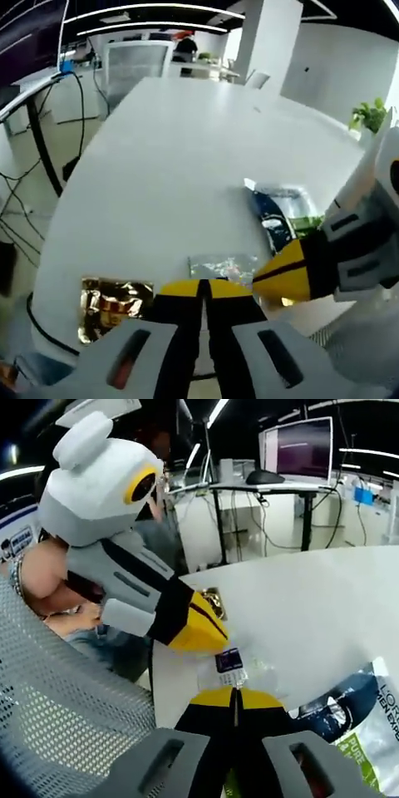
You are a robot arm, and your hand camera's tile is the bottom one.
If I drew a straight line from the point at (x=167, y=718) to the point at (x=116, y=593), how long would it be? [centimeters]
It comes to 10.0 cm.

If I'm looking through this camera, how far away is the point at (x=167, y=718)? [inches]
Maybe 4.4 in.

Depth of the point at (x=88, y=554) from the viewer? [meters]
About 0.082 m.

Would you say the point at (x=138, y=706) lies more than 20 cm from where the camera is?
No.

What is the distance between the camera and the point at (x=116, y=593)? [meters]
Close to 0.084 m.

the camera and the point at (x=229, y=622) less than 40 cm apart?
Yes.

